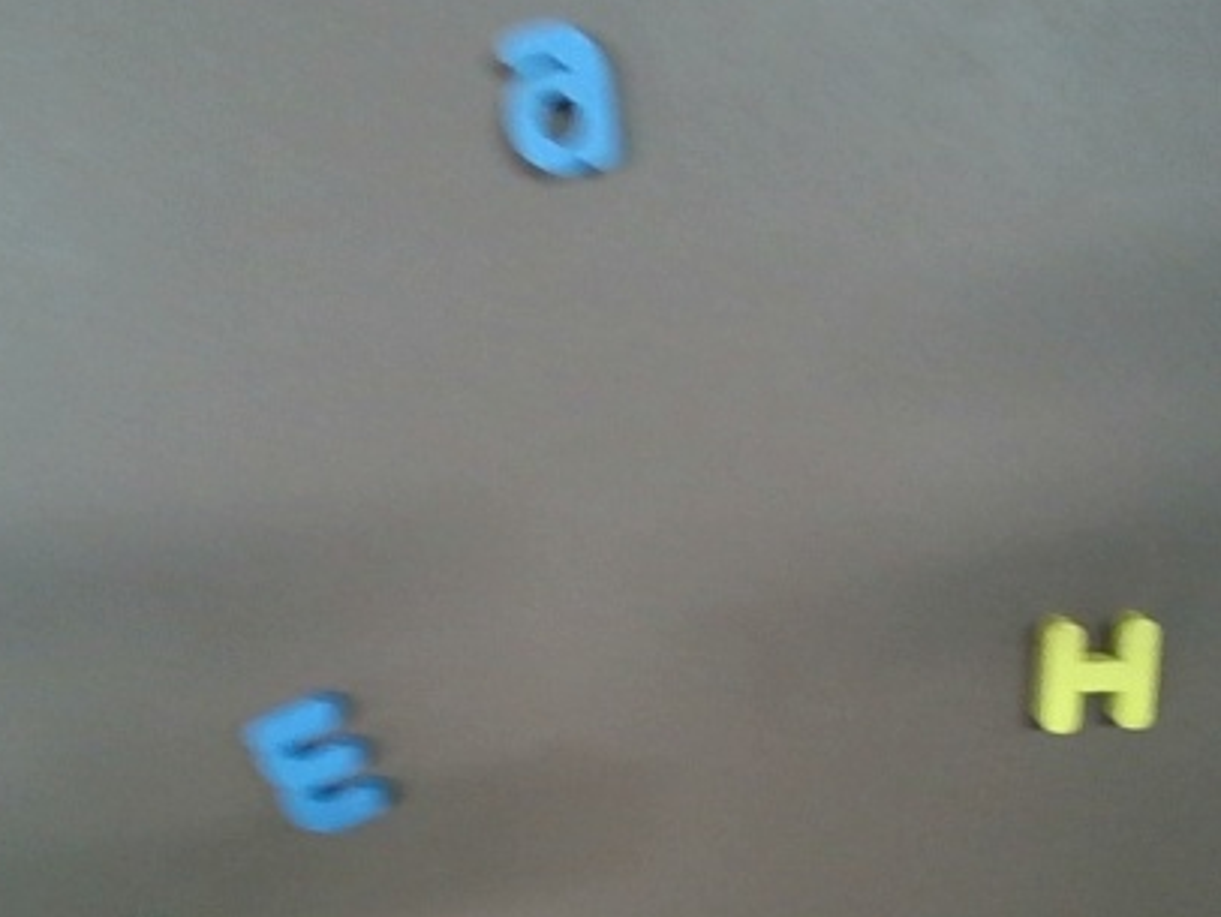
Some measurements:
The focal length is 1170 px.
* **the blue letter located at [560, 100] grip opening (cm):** 3
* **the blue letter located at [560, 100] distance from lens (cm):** 27
